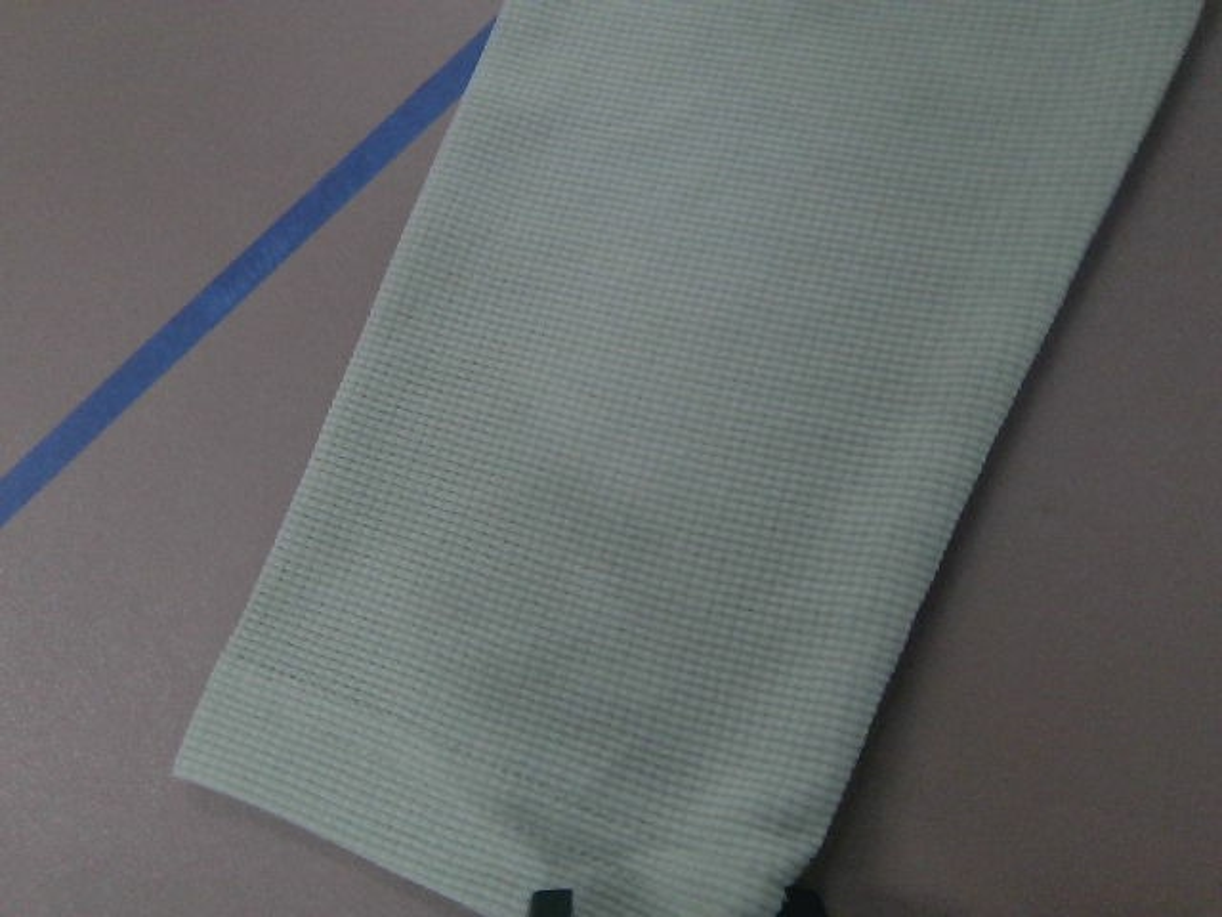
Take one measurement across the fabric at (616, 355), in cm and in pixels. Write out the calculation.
Physical span ≈ 12.8 cm
Edge pixels: (396, 255), (958, 512)
Apparent span = √((958 − 396)² + (512 − 255)²) = 618 px
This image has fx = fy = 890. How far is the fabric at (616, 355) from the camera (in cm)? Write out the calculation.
Distance = focal length × physical span / apparent span = 890 × 12.8 / 618 = 18.4 cm
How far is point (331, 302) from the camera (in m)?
0.198
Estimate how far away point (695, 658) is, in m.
0.162
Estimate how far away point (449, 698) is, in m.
0.169
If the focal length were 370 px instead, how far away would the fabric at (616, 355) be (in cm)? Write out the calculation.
Distance = focal length × physical span / apparent span = 370 × 12.8 / 618 = 7.7 cm
